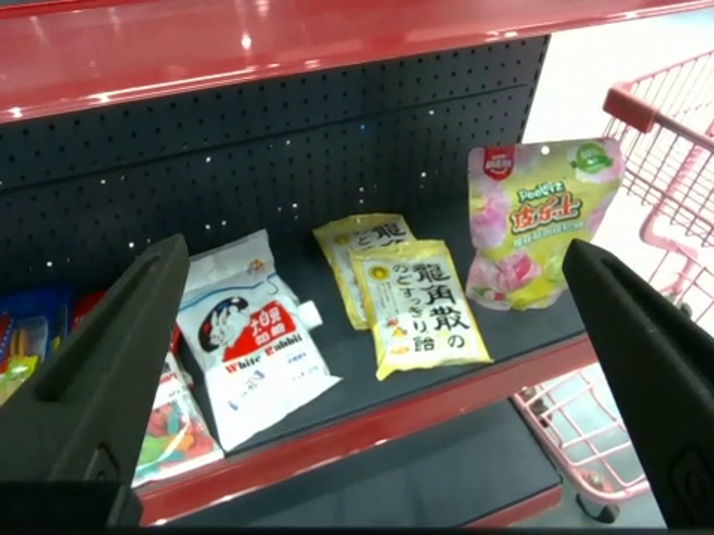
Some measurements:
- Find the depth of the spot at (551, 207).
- Around 54.2 cm.
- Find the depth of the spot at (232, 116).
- Around 56.1 cm.
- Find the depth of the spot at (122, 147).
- Around 53.5 cm.
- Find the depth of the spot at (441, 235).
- Around 70.5 cm.
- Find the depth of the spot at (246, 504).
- Around 80.8 cm.
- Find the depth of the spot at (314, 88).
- Around 57.9 cm.
